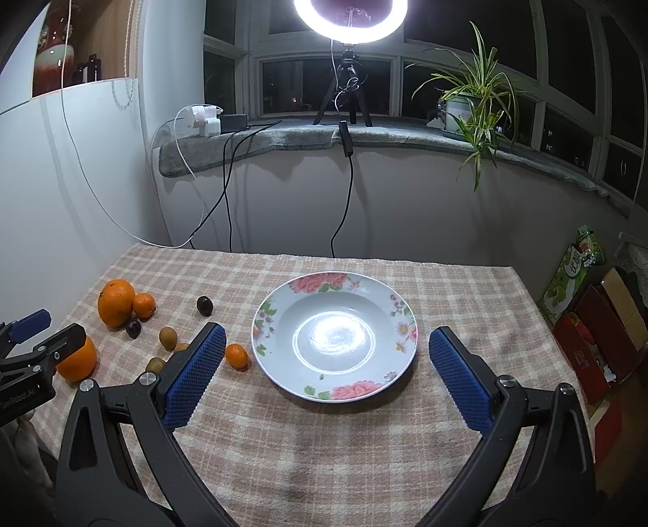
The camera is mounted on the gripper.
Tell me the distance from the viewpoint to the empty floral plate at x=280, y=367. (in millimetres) 221 mm
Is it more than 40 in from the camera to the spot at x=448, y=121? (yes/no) No
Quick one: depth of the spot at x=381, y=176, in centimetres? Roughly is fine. 48 cm
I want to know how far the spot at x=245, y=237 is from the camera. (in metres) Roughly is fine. 0.59 m
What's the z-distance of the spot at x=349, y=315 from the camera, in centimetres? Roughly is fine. 30 cm
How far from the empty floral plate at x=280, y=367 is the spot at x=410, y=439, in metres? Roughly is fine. 0.14 m
